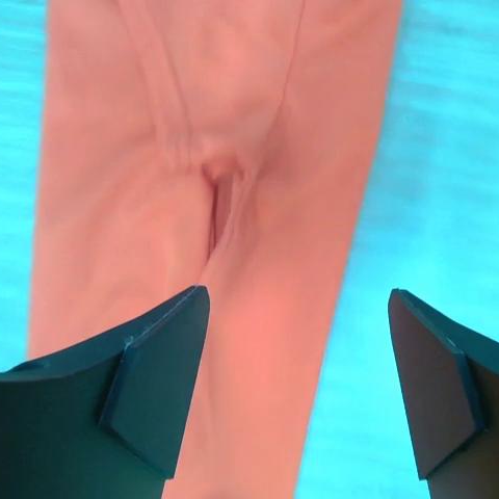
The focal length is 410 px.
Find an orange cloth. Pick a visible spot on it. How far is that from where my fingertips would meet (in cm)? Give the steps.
Where the fingertips would meet: pixel (295, 298), depth ~ 14.9 cm
Orange cloth: pixel (212, 127), depth ~ 26.8 cm
Forward = object depth - fingertip depth = 26.8 - 14.9 = 11.9 cm
Right of the fingertips ~ -5.7 cm
Down from the fingertips ~ -9.8 cm
Straight-line distance = sqrt(forward**2 + right**2 + down**2) = sqrt(11.9**2 + (-5.7)**2 + (-9.8)**2) = 16.4 cm
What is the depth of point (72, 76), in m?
0.266
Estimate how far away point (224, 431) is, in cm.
28.9
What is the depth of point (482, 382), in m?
0.072
